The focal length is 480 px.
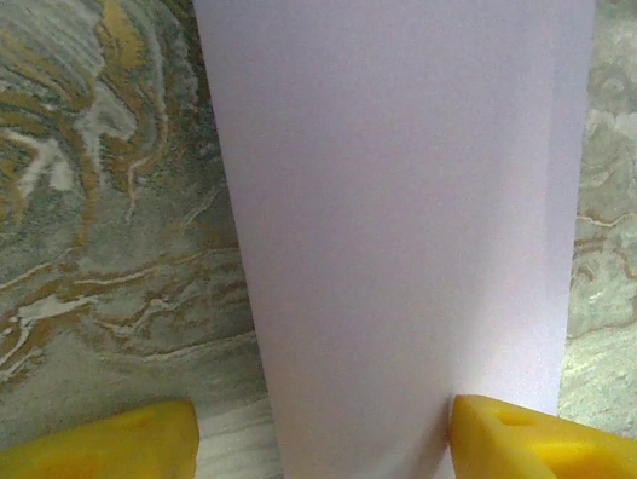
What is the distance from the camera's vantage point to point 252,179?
3.35 inches

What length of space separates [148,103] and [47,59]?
15mm

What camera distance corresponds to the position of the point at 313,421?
0.103 meters

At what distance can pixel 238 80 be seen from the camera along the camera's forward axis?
8.0cm

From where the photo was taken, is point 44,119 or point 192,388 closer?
point 44,119

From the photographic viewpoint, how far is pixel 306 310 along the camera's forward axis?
0.310 feet

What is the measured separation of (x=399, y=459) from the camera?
10.9 cm

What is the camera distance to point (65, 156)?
0.073 metres

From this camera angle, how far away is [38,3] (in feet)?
0.219

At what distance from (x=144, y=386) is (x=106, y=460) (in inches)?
0.77

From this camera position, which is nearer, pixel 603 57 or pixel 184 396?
pixel 184 396

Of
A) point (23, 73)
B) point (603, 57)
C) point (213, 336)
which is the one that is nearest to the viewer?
point (23, 73)

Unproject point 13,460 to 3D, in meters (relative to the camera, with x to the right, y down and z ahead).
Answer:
(-0.044, 0.032, 0.067)

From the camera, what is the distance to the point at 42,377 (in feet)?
0.259

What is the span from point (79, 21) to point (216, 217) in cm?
3.7

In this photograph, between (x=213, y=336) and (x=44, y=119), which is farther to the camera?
(x=213, y=336)

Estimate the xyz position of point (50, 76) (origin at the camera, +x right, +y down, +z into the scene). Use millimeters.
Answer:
(-40, -24, 69)

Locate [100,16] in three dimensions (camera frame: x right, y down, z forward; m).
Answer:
(-0.033, -0.033, 0.070)

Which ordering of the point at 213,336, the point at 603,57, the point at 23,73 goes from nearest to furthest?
the point at 23,73
the point at 213,336
the point at 603,57

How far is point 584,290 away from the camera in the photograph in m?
0.137

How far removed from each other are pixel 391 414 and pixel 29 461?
6.9 cm

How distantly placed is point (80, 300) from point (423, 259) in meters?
0.065

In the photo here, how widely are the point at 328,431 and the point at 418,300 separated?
0.116 ft
